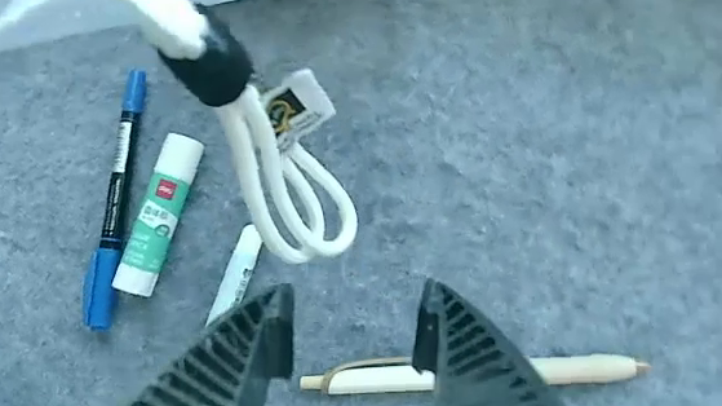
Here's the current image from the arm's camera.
<question>Which way, right or left in the image, would the printed label at (155, 225) be shoved if the beige pen at (379, 374) were pushed straight into it?</question>
<answer>left</answer>
<question>If objects are stored in an array ordered by image column, with index 0 at the left, which gets the last index: the printed label at (155, 225) or the beige pen at (379, 374)?</question>
<answer>the beige pen</answer>
<question>If the photo were rotated 90 degrees clockwise, which would be further left: the beige pen at (379, 374) or the printed label at (155, 225)?</question>
<answer>the beige pen</answer>
